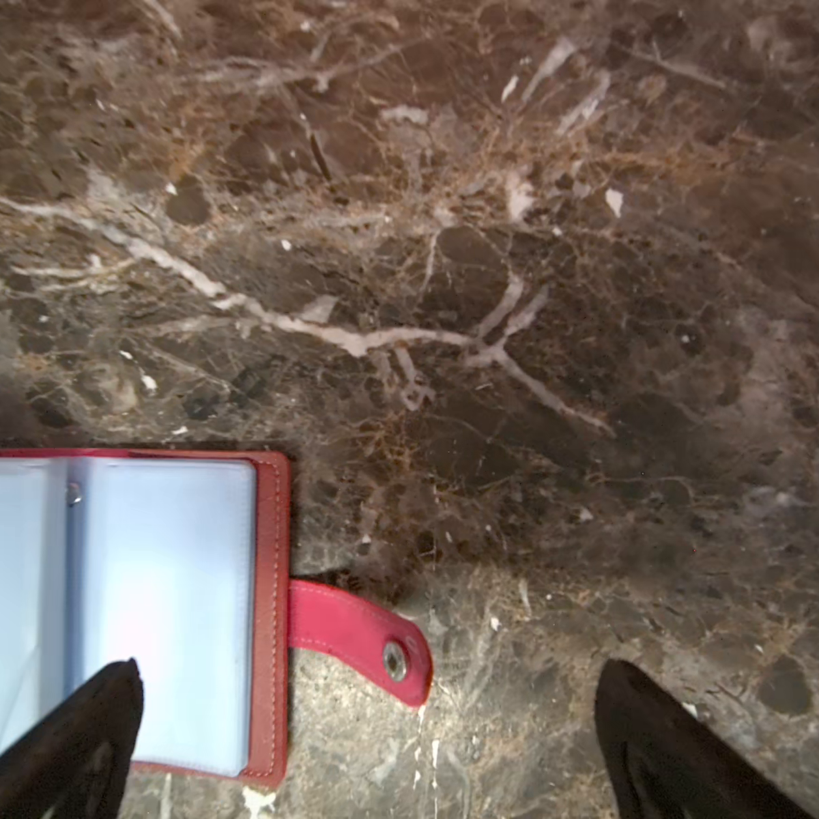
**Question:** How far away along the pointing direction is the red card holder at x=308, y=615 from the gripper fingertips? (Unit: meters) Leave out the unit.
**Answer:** 0.045

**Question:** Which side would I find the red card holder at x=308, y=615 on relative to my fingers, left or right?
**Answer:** left

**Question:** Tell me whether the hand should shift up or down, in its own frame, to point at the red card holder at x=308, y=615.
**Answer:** down

